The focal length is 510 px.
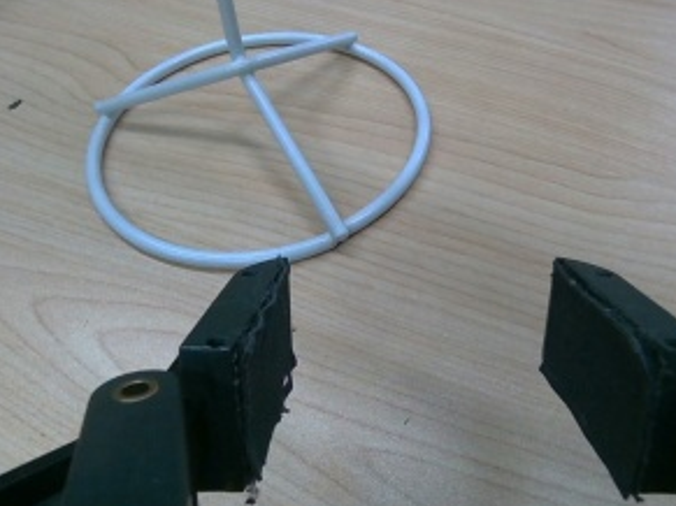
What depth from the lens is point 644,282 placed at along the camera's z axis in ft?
0.501

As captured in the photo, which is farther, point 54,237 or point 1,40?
point 1,40

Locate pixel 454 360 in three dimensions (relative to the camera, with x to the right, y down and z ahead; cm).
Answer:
(3.4, 3.1, 14.3)

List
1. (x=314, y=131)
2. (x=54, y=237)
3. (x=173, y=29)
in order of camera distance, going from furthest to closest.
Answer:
(x=173, y=29)
(x=314, y=131)
(x=54, y=237)

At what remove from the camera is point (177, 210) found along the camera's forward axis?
0.188 m

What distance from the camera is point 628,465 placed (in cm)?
7.2

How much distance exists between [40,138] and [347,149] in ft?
0.422

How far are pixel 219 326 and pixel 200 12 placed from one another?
246 millimetres

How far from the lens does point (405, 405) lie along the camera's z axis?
0.450 ft

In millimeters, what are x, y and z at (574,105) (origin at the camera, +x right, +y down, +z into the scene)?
(100, -62, 205)

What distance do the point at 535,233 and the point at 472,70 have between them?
3.73 inches

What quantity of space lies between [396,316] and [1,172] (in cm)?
16.7

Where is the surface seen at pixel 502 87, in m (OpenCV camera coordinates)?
(0.072, -0.073, 0.216)

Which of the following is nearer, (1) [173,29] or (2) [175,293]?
(2) [175,293]

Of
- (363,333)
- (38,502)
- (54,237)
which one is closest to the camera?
(38,502)

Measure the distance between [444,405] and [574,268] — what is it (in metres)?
0.061

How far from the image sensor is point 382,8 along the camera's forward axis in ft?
0.862

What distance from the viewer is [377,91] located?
8.68 inches

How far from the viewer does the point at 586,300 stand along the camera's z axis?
0.083 metres

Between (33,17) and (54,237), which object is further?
(33,17)

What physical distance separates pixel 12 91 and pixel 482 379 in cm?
24.0

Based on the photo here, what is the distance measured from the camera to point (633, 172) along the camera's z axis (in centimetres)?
18.1

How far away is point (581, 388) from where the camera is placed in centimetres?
8.5
